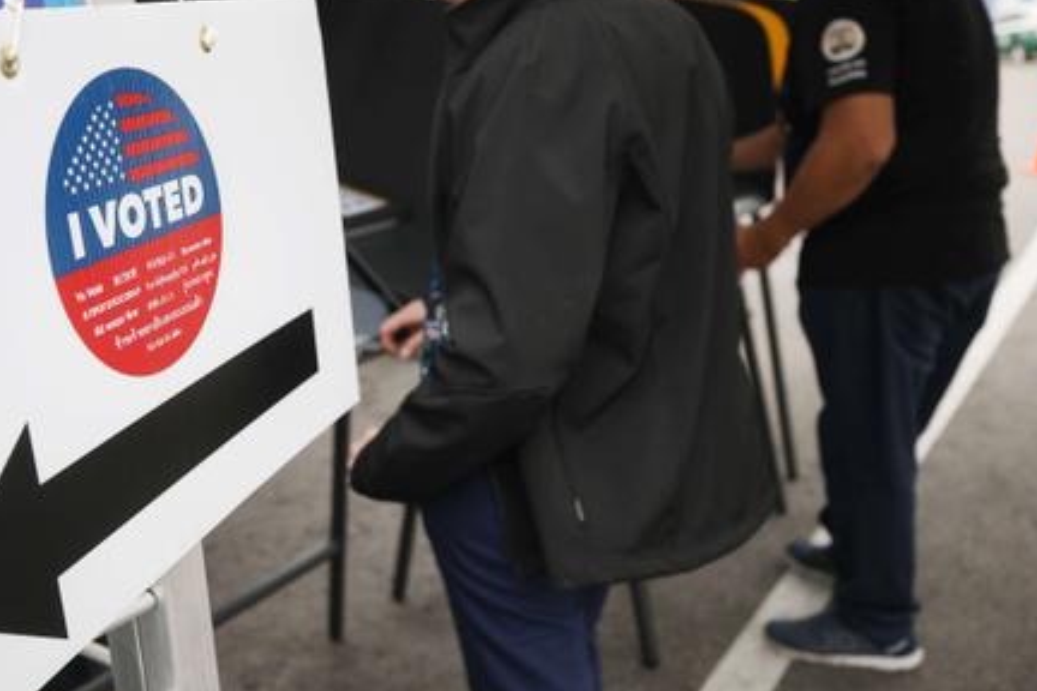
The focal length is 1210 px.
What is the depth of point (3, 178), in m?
0.797
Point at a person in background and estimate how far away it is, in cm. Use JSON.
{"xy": [872, 212], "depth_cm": 209.4}
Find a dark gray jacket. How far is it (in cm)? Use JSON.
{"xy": [584, 281], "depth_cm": 132.7}
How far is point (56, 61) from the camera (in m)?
0.830
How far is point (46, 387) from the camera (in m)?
0.832
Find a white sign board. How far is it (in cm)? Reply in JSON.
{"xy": [25, 315], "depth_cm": 81.4}
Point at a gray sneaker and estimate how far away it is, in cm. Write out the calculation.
Location: (841, 644)
Endpoints: (766, 629), (920, 661)
Apparent size = √((920 − 766)² + (661 − 629)²) = 157 px
True size ≈ 30.5 cm
Distance from the camera = focal length × true size ÷ apparent size = 1210 × 30.5 ÷ 157 = 235.1 cm
